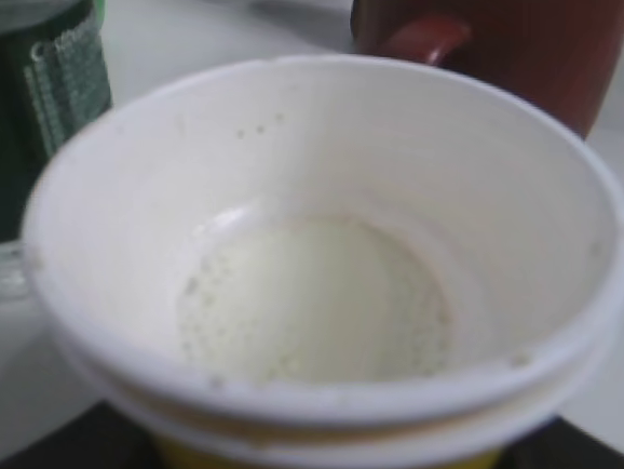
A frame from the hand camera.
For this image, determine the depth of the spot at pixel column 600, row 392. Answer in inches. 6
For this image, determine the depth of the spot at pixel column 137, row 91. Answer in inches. 9
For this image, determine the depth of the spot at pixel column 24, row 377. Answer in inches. 5
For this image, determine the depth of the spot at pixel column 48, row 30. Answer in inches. 4
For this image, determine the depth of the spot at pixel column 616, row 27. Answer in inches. 6
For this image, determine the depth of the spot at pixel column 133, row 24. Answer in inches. 11
